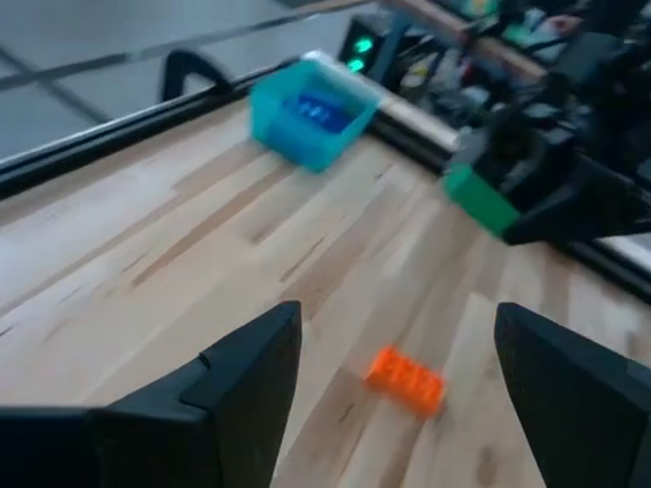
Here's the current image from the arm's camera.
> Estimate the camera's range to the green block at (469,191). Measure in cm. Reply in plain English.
The green block at (469,191) has a depth from the camera of 31.7 cm.
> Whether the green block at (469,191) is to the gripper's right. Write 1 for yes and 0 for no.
1
